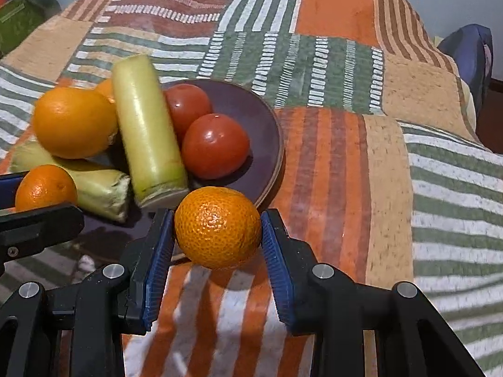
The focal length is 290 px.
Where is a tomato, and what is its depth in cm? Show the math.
Position in the image: (214, 145)
Edges: (191, 124), (236, 169)
Size in the image = √((236 - 191)² + (169 - 124)²) = 64 px
True size ≈ 4.4 cm
Distance = focal length · true size / size in the image = 290 · 4.4 / 64 = 19.9 cm
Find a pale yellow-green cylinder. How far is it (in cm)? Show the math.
Position in the image: (149, 141)
Edges: (122, 138), (172, 127)
Size in the image = √((172 - 122)² + (138 - 127)²) = 51 px
True size ≈ 3.5 cm
Distance = focal length · true size / size in the image = 290 · 3.5 / 51 = 19.9 cm
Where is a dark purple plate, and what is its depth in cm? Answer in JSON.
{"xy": [103, 239], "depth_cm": 18.0}
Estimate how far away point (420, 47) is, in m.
0.32
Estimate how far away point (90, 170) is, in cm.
18.8
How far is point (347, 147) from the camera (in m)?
0.21
